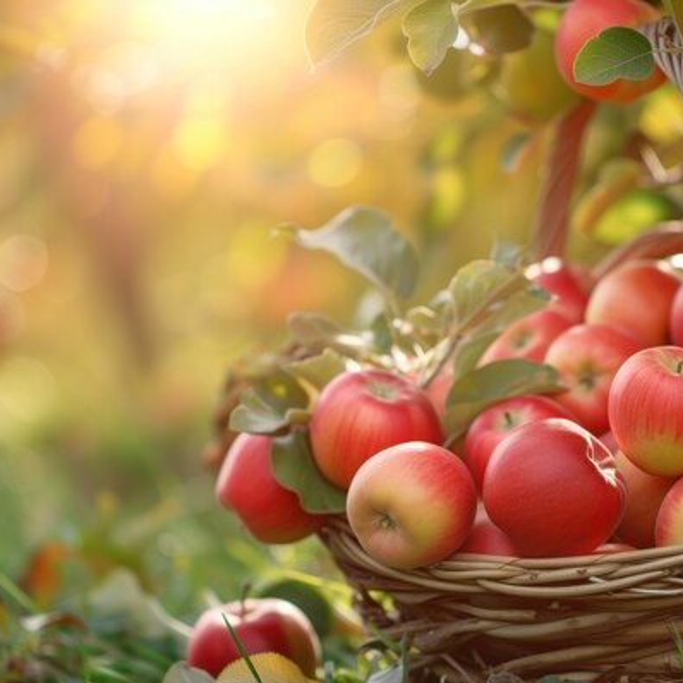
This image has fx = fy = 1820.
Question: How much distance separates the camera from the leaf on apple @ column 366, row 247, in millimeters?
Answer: Approx. 1054mm

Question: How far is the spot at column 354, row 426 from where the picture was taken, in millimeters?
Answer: Approx. 934mm

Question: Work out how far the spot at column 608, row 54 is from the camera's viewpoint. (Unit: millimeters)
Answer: Approx. 864mm

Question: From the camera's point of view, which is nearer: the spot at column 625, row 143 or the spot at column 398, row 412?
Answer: The spot at column 398, row 412

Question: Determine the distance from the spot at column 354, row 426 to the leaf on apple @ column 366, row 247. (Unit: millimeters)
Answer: Approx. 155mm

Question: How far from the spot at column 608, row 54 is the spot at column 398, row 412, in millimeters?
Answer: Approx. 215mm

